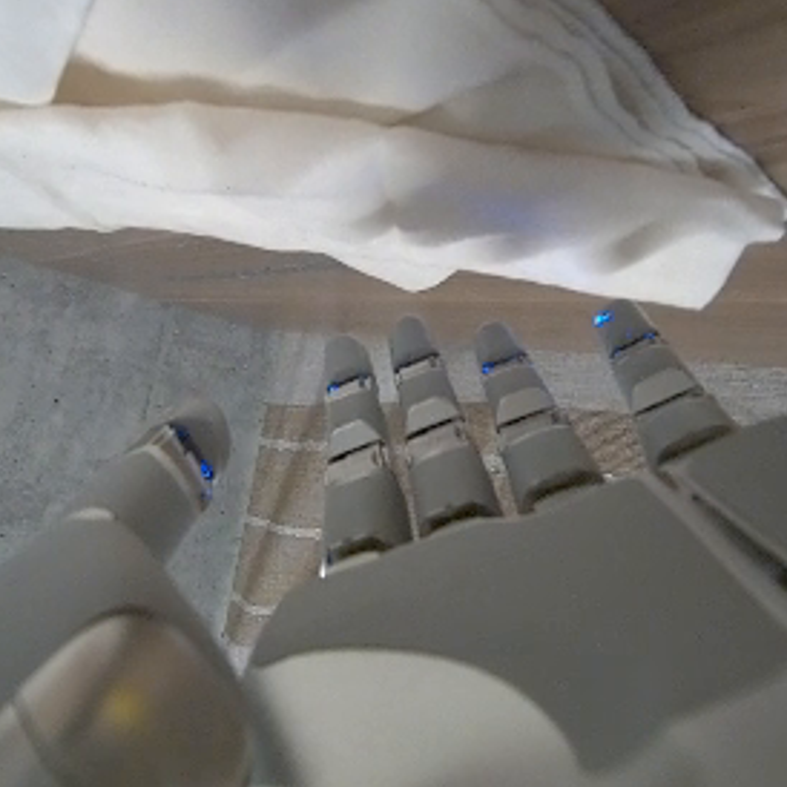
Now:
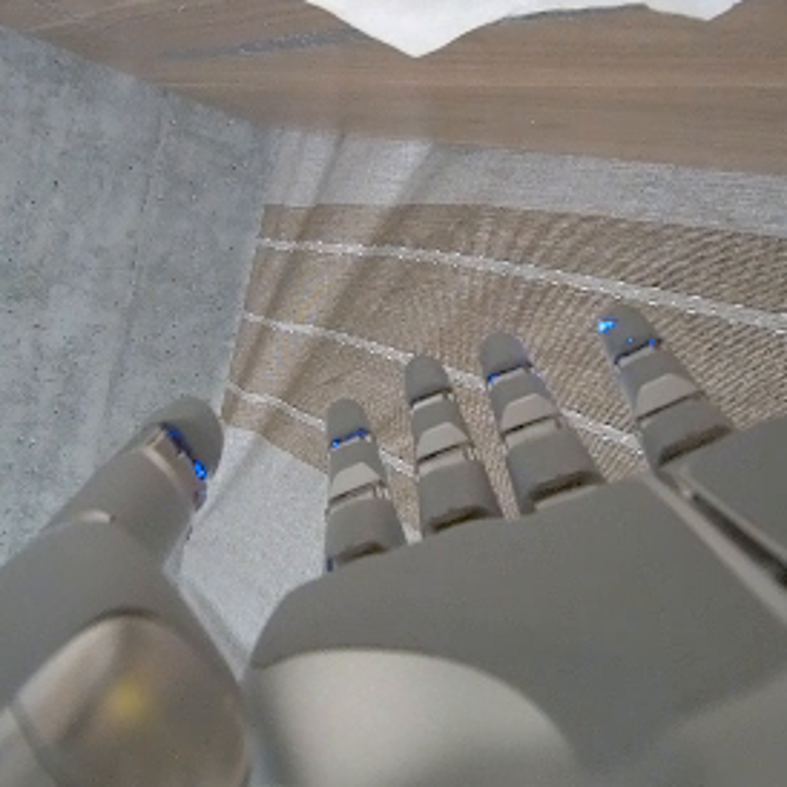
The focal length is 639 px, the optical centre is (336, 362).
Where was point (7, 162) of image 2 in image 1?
[8, 384]
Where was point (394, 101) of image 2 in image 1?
[392, 310]
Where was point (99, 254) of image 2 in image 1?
[97, 467]
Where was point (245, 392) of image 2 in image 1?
[250, 604]
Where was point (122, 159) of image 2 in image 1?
[123, 371]
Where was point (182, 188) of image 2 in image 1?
[183, 394]
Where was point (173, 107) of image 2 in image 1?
[175, 319]
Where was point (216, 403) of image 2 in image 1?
[220, 616]
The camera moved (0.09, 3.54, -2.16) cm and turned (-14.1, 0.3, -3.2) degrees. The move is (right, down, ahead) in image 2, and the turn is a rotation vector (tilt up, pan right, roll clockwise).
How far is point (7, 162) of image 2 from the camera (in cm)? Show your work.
Same point in image 1: (8, 384)
Lens distortion: small, but non-square pixels can throw off triangulation
Depth ≈ 79.2 cm
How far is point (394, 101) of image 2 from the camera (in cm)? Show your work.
Same point in image 1: (392, 310)
Lens distortion: small, but non-square pixels can throw off triangulation
Depth ≈ 56.9 cm
